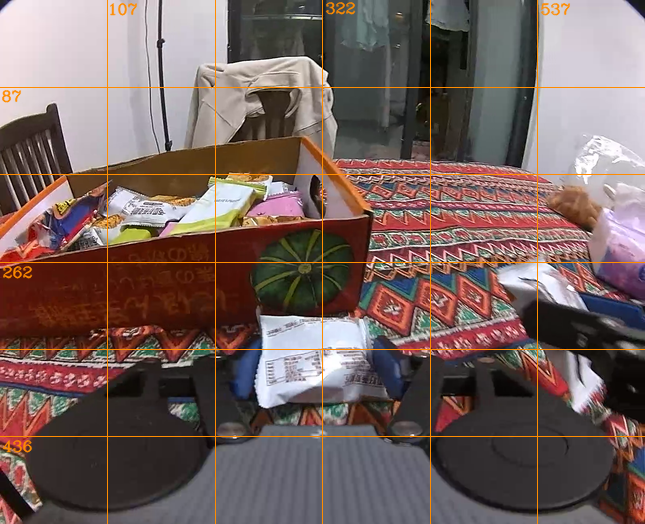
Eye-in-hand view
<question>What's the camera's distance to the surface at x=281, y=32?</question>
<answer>~1457 mm</answer>
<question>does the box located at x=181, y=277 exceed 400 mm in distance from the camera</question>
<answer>nope</answer>
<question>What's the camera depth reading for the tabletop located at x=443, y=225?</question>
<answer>~302 mm</answer>
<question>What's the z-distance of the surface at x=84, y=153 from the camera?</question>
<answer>~911 mm</answer>
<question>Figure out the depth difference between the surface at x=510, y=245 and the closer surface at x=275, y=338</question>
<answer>~136 mm</answer>
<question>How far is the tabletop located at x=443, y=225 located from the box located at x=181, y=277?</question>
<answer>~261 mm</answer>
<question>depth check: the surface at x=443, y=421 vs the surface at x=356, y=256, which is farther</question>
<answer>the surface at x=356, y=256</answer>
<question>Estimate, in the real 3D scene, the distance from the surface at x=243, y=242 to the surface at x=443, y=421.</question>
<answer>~137 mm</answer>
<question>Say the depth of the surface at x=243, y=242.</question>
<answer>~150 mm</answer>
